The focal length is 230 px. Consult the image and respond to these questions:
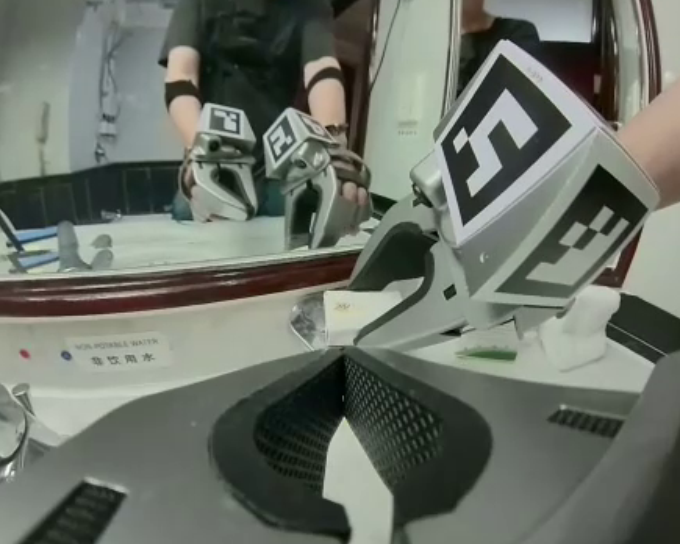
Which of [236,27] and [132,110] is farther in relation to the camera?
[132,110]

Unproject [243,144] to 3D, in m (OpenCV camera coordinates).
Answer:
(-0.154, -0.196, 0.317)

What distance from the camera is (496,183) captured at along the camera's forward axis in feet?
0.21

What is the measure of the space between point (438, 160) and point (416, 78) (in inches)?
27.46

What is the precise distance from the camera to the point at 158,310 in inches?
6.87

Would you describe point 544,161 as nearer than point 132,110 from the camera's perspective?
Yes

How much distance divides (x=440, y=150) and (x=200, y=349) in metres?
0.26

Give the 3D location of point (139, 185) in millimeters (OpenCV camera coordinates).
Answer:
(-1830, -714, 1648)

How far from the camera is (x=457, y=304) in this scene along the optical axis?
0.353ft

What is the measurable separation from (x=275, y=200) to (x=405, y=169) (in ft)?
1.45

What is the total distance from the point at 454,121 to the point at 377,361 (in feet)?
0.37

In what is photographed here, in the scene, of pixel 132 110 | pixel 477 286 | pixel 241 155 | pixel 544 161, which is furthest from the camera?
pixel 132 110

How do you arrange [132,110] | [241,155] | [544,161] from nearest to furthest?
[544,161], [241,155], [132,110]

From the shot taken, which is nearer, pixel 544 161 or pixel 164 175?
pixel 544 161

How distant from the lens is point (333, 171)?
0.847 ft

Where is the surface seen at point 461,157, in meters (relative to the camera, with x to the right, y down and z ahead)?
(0.049, -0.044, 0.080)

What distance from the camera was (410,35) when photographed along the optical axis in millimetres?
487

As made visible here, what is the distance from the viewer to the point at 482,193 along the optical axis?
0.07 metres

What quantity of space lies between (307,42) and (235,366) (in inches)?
30.79

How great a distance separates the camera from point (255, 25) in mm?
423

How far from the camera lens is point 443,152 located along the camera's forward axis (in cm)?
9.3

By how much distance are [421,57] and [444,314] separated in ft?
2.52

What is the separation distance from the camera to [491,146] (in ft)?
0.21
